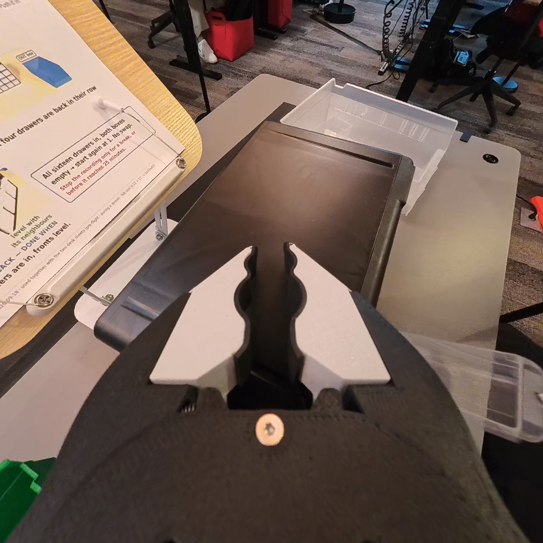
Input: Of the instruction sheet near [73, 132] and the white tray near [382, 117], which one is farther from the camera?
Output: The white tray
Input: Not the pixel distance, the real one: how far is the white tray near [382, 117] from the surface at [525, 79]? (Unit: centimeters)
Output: 313.3 cm
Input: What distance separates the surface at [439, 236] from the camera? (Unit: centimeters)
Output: 44.2 cm
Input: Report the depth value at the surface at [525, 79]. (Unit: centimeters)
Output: 218.5 cm
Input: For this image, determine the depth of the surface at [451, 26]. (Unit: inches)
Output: 73.3 in
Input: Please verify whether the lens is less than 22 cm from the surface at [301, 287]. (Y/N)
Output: Y
